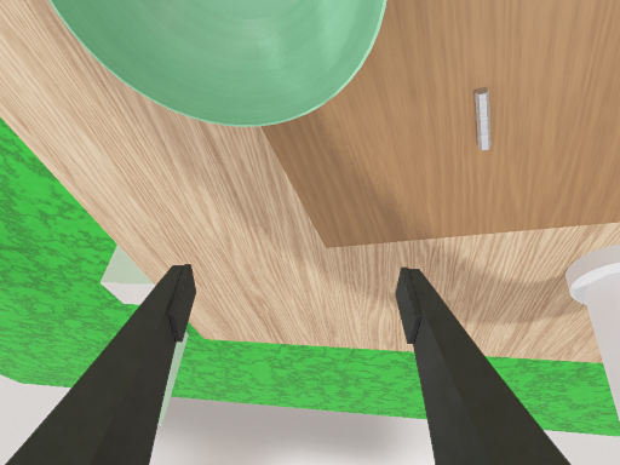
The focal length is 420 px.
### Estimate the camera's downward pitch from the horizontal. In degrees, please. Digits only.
35

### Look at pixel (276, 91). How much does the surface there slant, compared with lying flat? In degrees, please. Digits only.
68

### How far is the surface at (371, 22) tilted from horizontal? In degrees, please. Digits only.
79

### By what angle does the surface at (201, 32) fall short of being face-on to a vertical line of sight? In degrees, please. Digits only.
48

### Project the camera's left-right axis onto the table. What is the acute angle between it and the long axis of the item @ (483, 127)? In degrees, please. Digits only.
70

